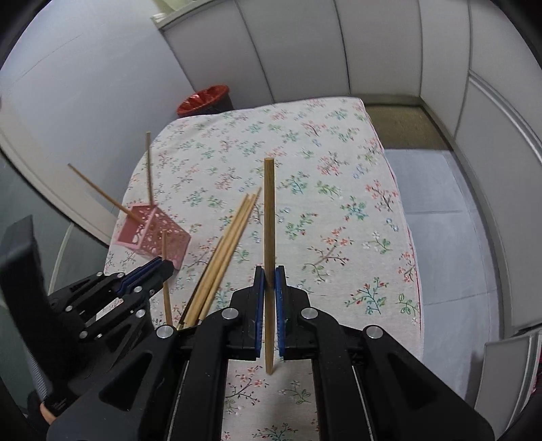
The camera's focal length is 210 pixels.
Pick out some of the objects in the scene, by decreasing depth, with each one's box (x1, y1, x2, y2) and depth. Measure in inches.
- red trash bin: [176, 85, 234, 118]; 28.6 in
- pink pen holder: [116, 204, 191, 270]; 9.9 in

